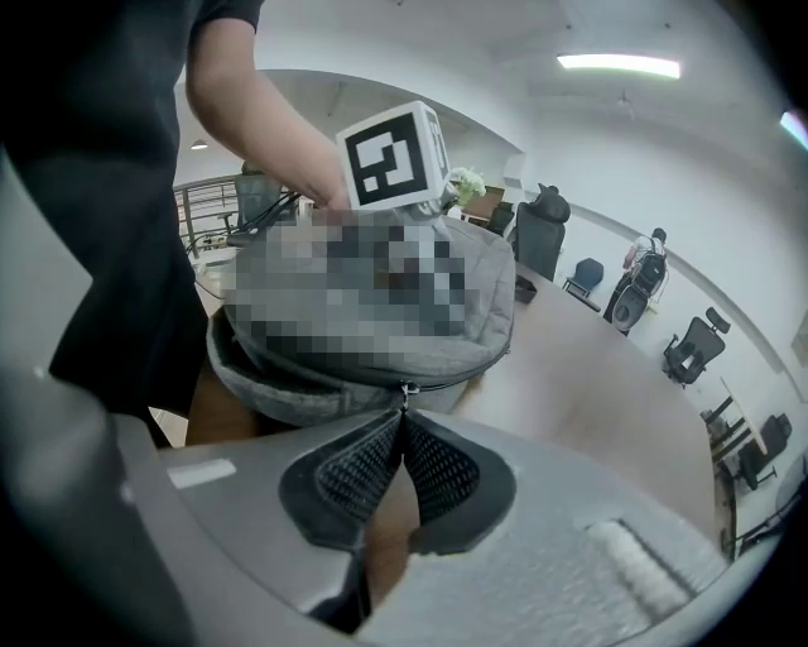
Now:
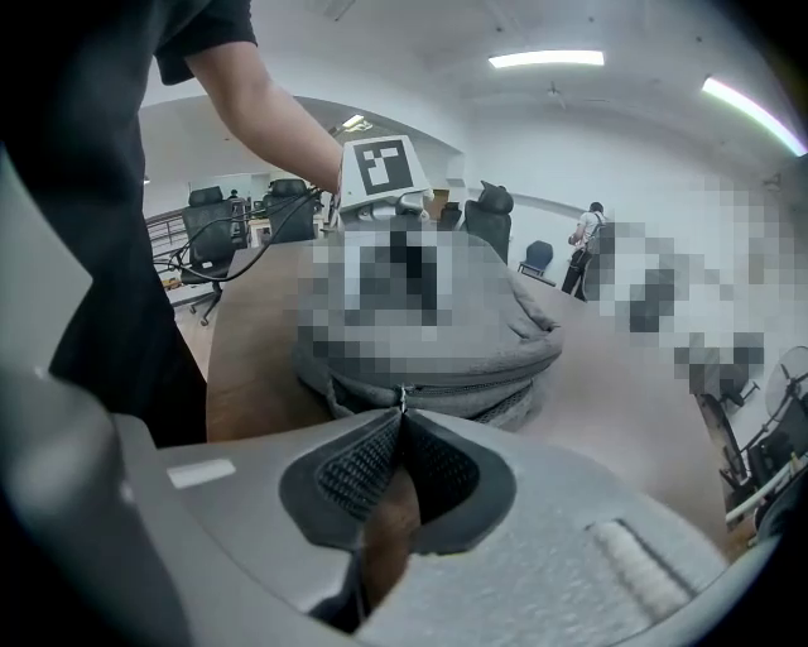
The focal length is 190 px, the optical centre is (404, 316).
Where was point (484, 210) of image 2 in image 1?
[537, 215]
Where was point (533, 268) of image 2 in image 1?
[580, 287]
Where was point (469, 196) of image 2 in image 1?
[523, 198]
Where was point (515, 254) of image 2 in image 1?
[564, 268]
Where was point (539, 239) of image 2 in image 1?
[591, 257]
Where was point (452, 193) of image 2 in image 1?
[507, 193]
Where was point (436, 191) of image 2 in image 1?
[489, 188]
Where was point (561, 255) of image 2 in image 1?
[611, 279]
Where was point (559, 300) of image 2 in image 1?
[600, 330]
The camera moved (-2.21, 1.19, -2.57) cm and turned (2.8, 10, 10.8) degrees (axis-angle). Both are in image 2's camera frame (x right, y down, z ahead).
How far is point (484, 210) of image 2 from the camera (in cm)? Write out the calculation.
In image 1: (537, 215)
Lens distortion: too large to triangulate
Depth ≈ 98.9 cm
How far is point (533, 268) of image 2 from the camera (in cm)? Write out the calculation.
In image 1: (580, 287)
Lens distortion: too large to triangulate
Depth ≈ 246.1 cm
